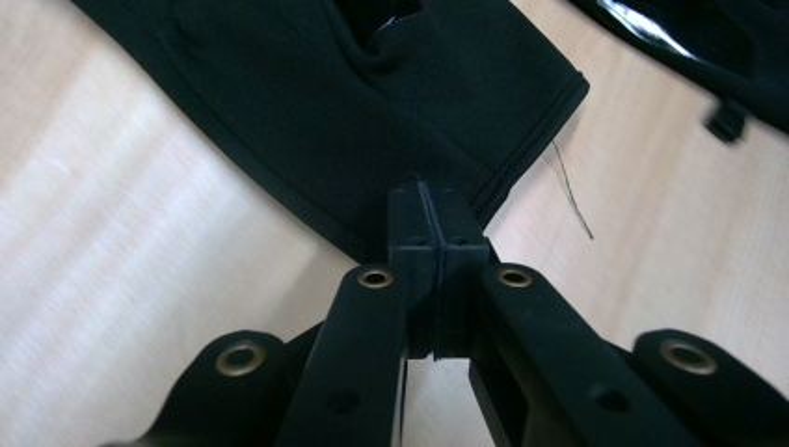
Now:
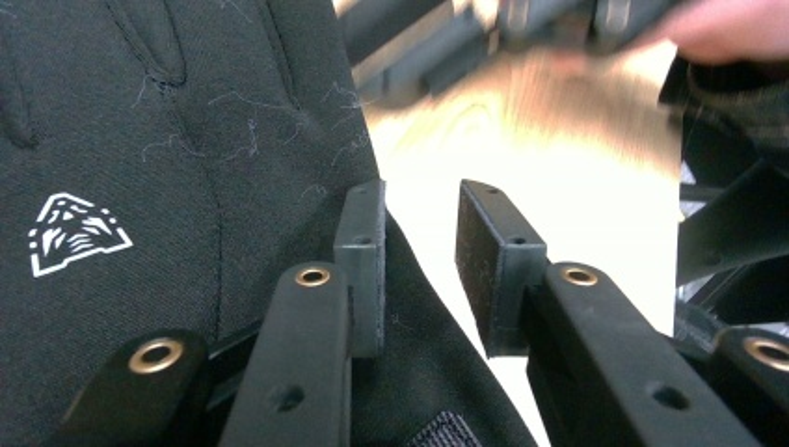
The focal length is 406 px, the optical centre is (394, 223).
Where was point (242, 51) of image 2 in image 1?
out of view
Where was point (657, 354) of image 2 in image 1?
on the gripper
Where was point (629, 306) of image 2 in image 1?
on the gripper
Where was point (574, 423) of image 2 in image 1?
on the gripper
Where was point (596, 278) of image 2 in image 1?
on the gripper
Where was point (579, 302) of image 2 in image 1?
on the gripper
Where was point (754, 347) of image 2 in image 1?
on the gripper
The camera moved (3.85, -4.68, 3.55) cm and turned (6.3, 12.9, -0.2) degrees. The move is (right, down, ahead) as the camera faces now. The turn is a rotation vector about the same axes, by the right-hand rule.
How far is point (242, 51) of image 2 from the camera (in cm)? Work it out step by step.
Same point in image 1: out of view, so can't triangulate
Depth by eye ≈ 13.2 cm
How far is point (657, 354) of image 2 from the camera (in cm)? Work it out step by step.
Same point in image 1: it moves with the camera, so can't triangulate
Depth by eye ≈ 5.7 cm
